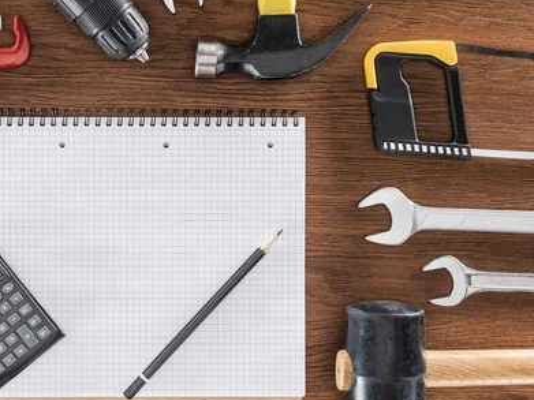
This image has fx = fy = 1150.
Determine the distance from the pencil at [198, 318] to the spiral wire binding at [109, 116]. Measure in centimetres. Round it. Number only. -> 17
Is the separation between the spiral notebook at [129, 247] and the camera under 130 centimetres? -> yes
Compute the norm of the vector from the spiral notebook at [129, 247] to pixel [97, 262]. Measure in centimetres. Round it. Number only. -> 3
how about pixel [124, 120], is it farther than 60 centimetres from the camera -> yes
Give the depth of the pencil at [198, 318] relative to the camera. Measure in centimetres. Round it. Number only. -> 89
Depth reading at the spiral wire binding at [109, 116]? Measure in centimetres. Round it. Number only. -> 90
